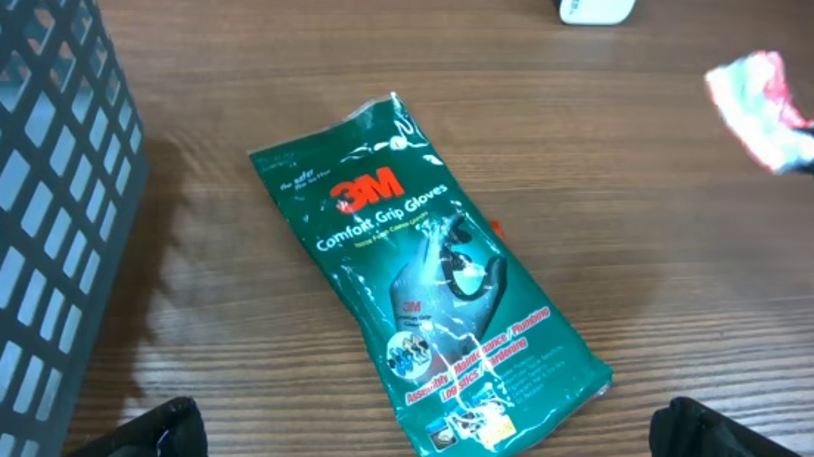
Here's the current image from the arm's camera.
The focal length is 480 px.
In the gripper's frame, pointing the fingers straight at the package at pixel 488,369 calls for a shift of 3.5 cm to the right and 13.4 cm down.
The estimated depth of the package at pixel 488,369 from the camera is 31.4 cm.
